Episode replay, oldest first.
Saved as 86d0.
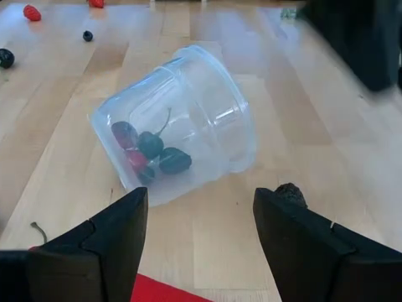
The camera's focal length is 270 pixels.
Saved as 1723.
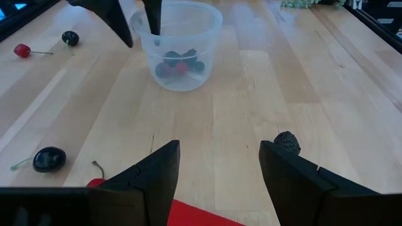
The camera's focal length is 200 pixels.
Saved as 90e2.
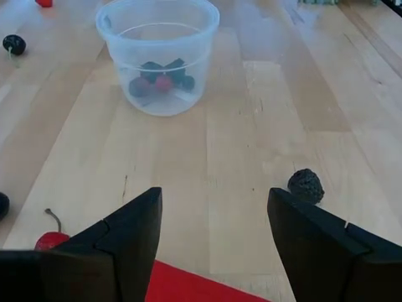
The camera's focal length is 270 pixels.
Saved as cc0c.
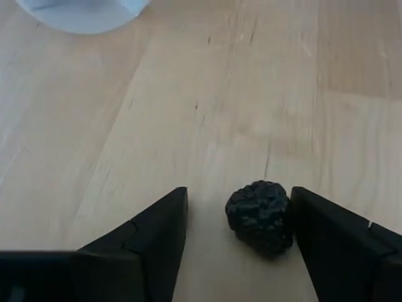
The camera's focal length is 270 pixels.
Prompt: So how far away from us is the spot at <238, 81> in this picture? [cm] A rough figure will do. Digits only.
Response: 13

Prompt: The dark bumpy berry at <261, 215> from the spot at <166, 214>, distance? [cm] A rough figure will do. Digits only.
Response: 3

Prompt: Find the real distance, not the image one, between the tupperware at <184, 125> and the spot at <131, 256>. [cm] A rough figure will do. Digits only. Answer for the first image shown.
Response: 10

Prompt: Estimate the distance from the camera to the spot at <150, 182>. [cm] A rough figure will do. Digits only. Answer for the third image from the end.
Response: 6

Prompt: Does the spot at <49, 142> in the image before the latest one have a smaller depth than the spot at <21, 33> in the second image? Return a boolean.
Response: true

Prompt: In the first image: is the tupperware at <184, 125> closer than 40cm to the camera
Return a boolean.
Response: true

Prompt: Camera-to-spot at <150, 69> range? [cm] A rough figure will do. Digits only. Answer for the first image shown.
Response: 36

